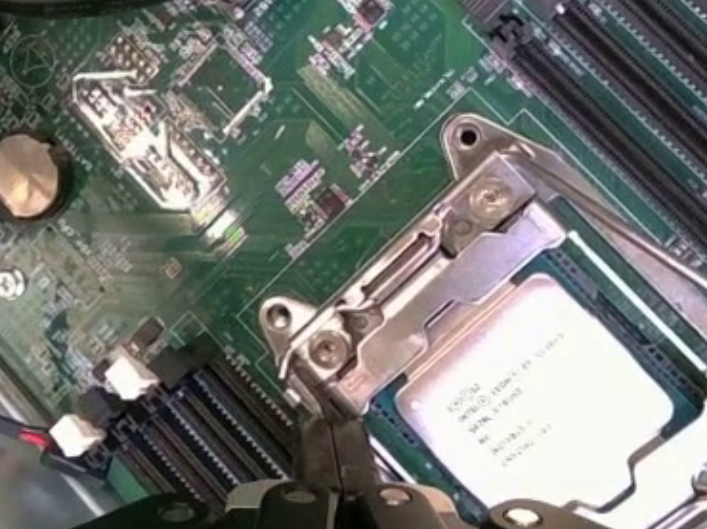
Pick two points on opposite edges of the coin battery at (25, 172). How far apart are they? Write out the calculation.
Real size ≈ 2.1 cm
Opposite edges: (0, 139), (52, 209)
Size in pixels = √((52 − 0)² + (209 − 139)²) = 87 px
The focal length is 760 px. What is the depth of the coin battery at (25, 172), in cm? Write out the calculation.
Distance from the camera = focal length × real size / size in pixels = 760 × 2.1 / 87 = 18.3 cm
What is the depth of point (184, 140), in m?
0.172
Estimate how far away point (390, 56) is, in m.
0.157
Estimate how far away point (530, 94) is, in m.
0.150
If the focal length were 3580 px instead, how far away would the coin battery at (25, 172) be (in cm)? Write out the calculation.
Distance from the camera = focal length × real size / size in pixels = 3580 × 2.1 / 87 = 86.4 cm
